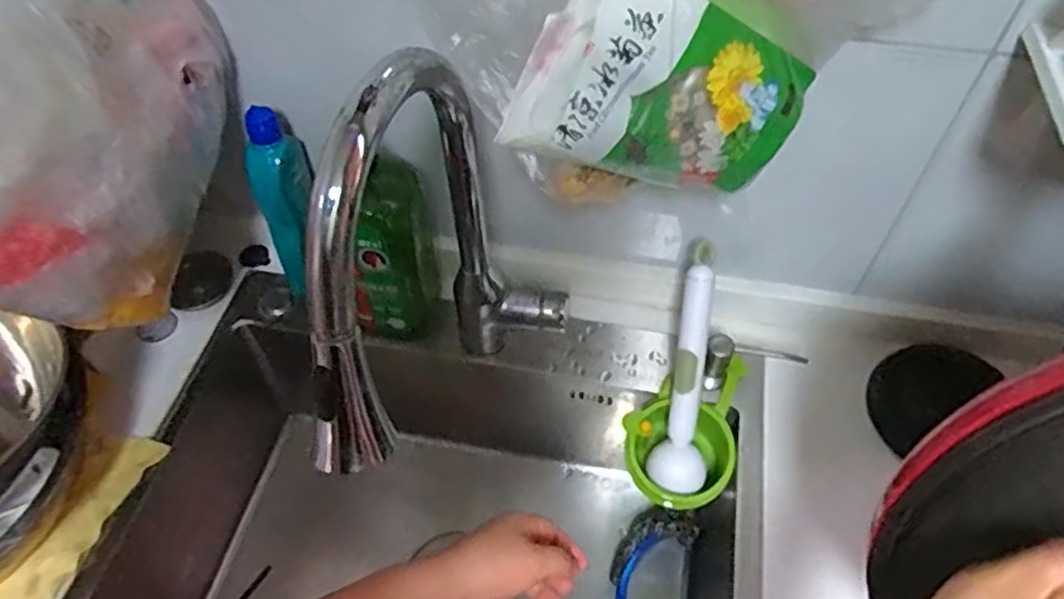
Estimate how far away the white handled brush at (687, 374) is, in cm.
70.0
